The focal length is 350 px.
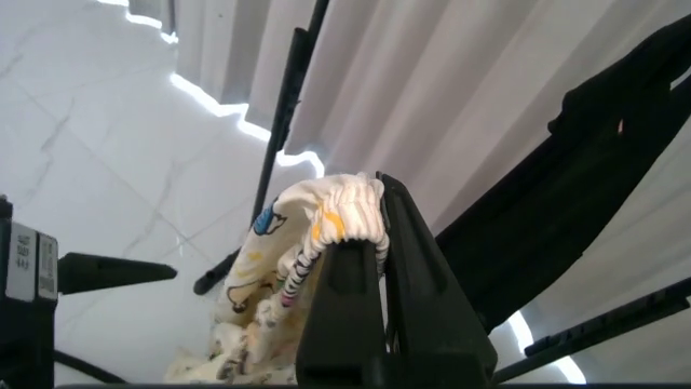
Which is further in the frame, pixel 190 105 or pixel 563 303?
pixel 190 105

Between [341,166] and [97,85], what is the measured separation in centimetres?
101.1

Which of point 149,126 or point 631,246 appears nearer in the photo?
point 631,246

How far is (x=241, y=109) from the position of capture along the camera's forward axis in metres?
1.494

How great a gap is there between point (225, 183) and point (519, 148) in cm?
97.2

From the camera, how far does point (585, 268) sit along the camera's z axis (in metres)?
1.082

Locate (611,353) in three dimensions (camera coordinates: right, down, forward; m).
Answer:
(0.906, 0.540, 1.160)

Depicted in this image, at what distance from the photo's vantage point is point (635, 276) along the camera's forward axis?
1004mm

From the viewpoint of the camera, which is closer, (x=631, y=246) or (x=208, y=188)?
(x=631, y=246)

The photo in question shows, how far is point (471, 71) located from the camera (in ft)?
3.262

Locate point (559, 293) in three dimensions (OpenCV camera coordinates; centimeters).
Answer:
(73.6, 33.8, 117.5)

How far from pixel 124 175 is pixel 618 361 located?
5.769ft

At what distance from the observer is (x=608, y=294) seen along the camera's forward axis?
3.536ft

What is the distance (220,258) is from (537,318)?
1.130m

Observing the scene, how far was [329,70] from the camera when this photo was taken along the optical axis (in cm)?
125.2

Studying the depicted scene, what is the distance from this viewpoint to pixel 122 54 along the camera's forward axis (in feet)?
4.934

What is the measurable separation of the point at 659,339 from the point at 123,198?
1.701 metres

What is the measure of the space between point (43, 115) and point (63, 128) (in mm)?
96

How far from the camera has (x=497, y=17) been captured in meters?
0.882

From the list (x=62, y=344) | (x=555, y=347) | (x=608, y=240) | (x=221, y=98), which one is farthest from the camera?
(x=221, y=98)

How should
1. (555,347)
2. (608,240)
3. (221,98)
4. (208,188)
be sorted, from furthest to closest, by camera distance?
(221,98) → (208,188) → (608,240) → (555,347)

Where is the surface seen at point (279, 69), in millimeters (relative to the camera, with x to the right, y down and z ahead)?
(-246, -480, 1353)

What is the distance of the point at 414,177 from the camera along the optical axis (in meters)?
1.295
